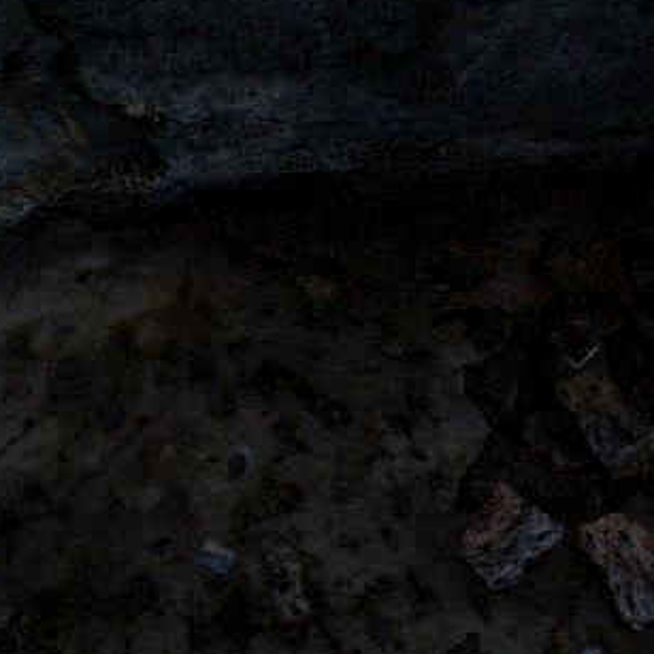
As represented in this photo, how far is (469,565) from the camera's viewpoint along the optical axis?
2720 millimetres

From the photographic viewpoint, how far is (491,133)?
3.44 m

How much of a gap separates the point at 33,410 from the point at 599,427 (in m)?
2.61

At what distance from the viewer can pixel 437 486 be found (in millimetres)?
2961

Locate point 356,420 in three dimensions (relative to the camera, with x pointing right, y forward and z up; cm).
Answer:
(13, 317, -41)

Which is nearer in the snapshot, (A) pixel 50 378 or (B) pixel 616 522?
(B) pixel 616 522

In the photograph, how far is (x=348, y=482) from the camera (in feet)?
9.90

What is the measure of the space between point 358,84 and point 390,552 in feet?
6.82

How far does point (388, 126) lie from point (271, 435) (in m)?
1.63

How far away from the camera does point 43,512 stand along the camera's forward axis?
3.10 meters

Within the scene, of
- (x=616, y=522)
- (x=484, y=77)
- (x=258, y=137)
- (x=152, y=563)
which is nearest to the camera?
(x=616, y=522)

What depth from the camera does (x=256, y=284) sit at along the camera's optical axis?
366 cm

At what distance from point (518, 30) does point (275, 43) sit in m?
1.10

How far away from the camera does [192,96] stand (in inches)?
126

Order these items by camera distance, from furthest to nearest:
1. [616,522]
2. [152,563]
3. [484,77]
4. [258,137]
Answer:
[258,137] > [484,77] > [152,563] > [616,522]

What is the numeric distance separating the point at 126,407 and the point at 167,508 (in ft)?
1.83

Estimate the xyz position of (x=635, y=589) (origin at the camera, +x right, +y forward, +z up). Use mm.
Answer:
(1091, 2577, -907)

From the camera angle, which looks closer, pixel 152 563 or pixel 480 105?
pixel 152 563

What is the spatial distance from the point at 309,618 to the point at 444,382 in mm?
1142

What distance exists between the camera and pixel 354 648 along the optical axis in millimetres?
2678

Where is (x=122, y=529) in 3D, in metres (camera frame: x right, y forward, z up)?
(-0.87, 3.02, -0.84)

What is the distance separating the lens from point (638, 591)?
2572 mm
